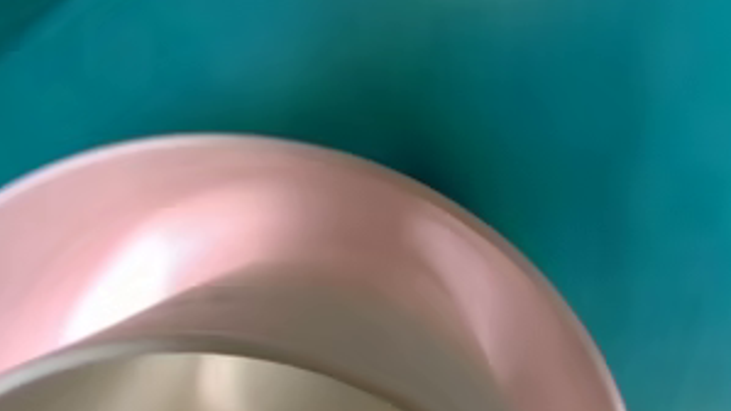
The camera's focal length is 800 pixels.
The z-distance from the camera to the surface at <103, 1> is 15.8 centimetres.
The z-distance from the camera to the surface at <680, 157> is 14.7 centimetres.
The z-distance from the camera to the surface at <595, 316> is 15.6 centimetres.
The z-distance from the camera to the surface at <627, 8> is 14.4 centimetres.
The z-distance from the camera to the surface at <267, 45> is 15.5 centimetres.
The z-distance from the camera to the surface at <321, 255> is 12.0 centimetres.
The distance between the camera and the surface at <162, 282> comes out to 12.6 centimetres.
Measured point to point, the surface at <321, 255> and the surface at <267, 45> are 5.2 centimetres apart.
